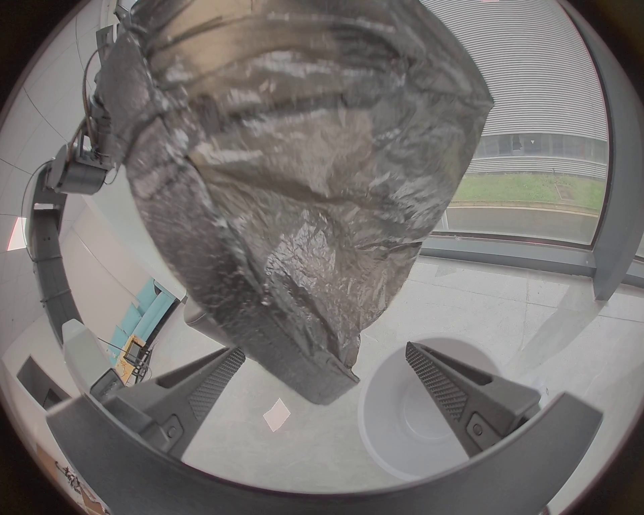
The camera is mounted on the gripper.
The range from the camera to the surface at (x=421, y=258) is 25 in.
